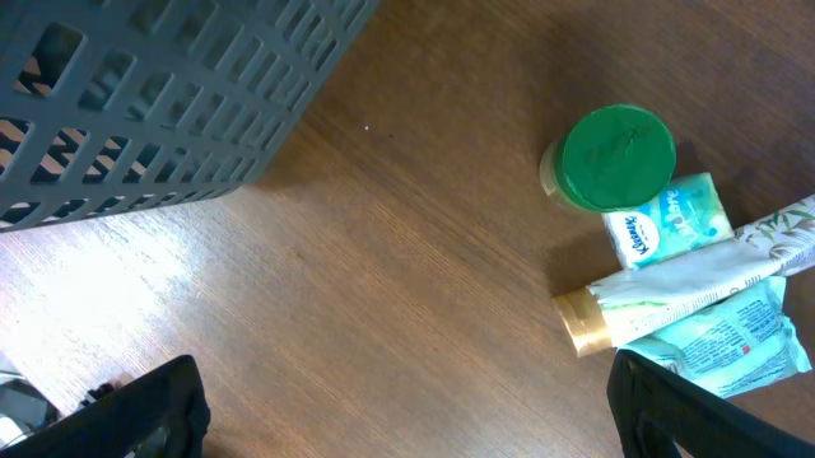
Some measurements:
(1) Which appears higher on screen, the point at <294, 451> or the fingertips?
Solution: The fingertips.
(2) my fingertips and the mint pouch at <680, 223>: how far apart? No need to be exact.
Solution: 0.28 meters.
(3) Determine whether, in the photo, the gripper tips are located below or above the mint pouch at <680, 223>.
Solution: Below.
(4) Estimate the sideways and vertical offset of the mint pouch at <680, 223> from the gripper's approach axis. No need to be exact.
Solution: Right 0.20 meters, down 0.05 meters.
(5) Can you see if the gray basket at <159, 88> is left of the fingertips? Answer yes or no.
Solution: Yes.
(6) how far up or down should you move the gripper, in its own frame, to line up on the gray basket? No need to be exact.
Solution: Up 0.05 meters.
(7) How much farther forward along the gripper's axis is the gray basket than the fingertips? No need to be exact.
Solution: 0.12 meters.
